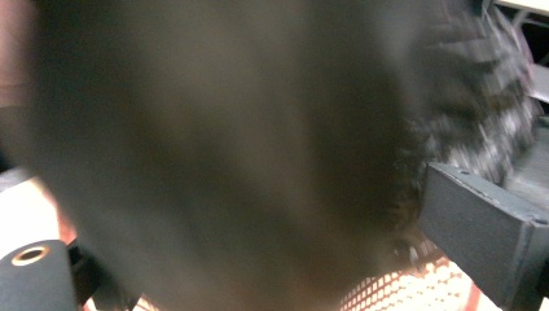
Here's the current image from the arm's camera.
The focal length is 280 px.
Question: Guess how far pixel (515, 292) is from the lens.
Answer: 5.7 cm

